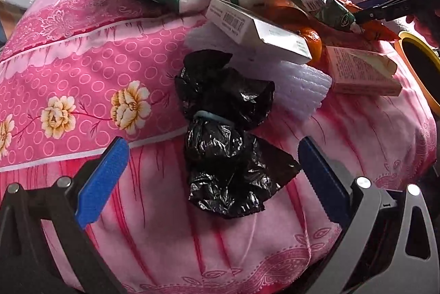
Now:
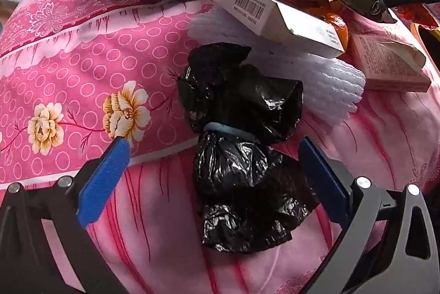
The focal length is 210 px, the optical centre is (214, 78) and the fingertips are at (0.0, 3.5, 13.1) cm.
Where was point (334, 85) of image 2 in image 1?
[302, 85]
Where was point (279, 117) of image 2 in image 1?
[254, 109]
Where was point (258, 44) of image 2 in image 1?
[240, 53]
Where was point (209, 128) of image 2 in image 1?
[197, 115]
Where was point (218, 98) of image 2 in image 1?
[205, 92]
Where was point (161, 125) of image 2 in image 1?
[159, 116]
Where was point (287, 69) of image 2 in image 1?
[264, 73]
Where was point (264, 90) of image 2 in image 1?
[241, 87]
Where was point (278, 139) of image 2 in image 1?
[252, 125]
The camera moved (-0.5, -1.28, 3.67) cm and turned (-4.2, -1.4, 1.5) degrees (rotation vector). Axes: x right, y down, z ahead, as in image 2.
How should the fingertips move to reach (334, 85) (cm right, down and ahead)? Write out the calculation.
Match in image 1: (302, 85)
Lens distortion: too large to triangulate
Estimated depth ~ 12.9 cm
Right of the camera ~ 8.4 cm
Down from the camera ~ 0.5 cm
Offset = (right, down, depth) - fingertips = (8.4, 0.5, 12.9) - (0.0, 3.5, 13.1) = (8.4, -3.0, -0.2) cm
Would closing now pinch that exact spot? no
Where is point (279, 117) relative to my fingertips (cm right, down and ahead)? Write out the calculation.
Match in image 1: (254, 109)
Lens distortion: small
Without the rotation = (254, 109) rotated by (4.2, 1.4, -1.5) degrees = (260, 92)
Shift in y = 92 - 117 = -25 px
Pixels from centre = 92 - 78 = 14 px
Depth = (focal length * move down - pixels from centre * move ahead) / shift = (210 * (-1.28) - 14 * 3.67) / (-25) = (-268.8 - 51.38) / (-25) = -320.18 / (-25) = 12.8 cm
Right of the camera ~ 4.1 cm
Down from the camera ~ 2.5 cm
Offset = (right, down, depth) - fingertips = (4.1, 2.5, 12.8) - (0.0, 3.5, 13.1) = (4.1, -1.0, -0.3) cm
Would closing now pinch that exact spot? maybe
